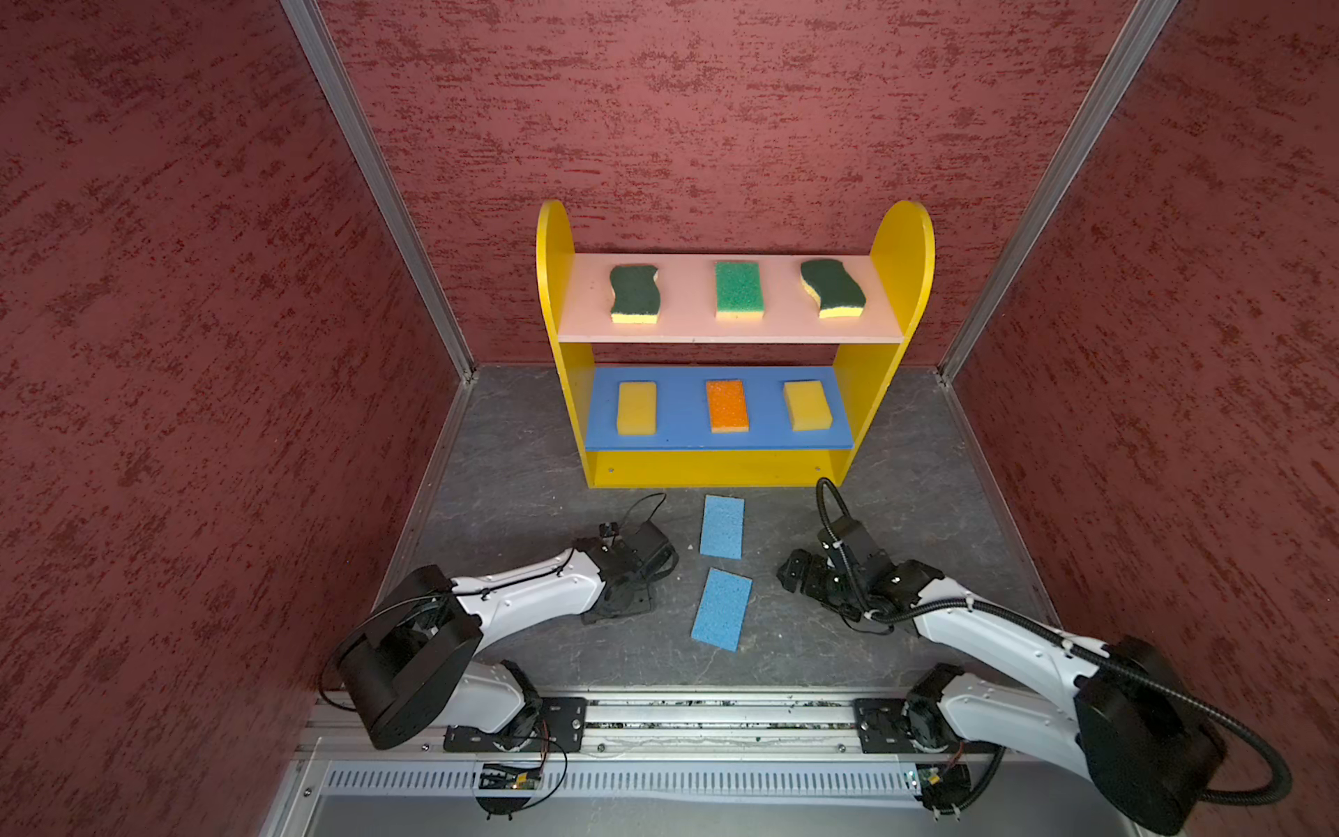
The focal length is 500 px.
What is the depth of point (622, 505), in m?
1.00
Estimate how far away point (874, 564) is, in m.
0.68
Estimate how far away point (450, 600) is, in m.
0.47
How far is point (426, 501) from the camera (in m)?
1.05
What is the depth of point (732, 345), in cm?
124.4
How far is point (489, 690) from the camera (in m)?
0.58
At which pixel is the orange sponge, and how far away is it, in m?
(728, 409), 0.943 m
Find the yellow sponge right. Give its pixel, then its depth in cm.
(810, 409), 93.7 cm
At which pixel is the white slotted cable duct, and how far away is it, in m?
(462, 779), 0.722 m
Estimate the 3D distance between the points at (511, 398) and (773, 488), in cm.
63.8
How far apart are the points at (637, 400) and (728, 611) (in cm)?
40.9
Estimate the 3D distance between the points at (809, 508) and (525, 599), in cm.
64.2
